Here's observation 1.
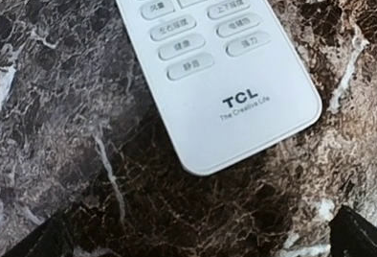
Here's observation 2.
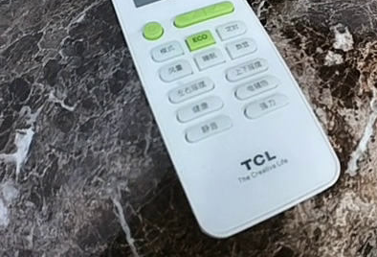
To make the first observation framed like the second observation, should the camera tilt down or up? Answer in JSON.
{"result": "up"}
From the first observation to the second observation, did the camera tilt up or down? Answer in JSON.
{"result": "up"}
